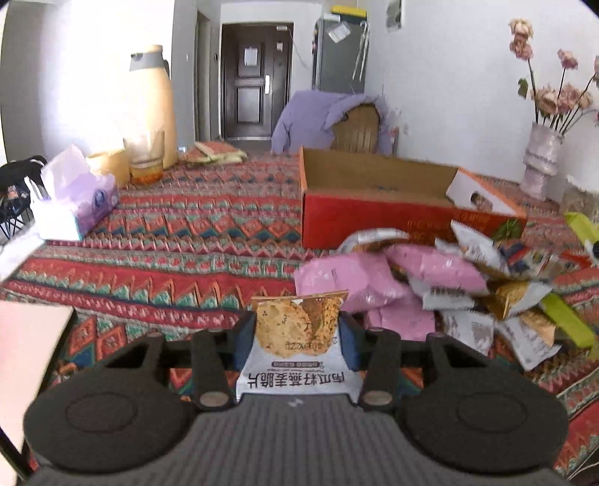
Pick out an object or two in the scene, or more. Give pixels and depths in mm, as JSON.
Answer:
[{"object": "oat crisp packet", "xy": [298, 329], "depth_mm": 136}, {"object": "patterned tablecloth", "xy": [179, 239], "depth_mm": 328}, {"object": "open red cardboard box", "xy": [374, 217], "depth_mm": 294}]

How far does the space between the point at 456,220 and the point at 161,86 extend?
24.52 inches

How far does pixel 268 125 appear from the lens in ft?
14.398

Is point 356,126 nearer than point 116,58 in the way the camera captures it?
Yes

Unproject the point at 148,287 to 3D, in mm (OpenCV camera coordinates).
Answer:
(-148, 38, 250)

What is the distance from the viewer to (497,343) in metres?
0.200

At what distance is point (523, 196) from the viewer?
0.622 metres

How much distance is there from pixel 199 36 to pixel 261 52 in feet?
3.995

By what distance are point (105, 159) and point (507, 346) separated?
681 mm

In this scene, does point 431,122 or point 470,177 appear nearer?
point 470,177

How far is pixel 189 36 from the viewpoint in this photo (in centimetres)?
228.8

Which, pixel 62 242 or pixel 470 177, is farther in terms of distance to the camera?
pixel 470 177

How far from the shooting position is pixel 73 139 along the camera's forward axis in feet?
7.130

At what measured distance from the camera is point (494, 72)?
0.817 m

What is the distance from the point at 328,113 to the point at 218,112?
3.595m

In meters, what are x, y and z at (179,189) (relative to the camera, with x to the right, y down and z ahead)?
(-0.211, -0.108, 0.465)

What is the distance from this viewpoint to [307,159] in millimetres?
480

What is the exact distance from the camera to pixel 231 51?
3.653 m
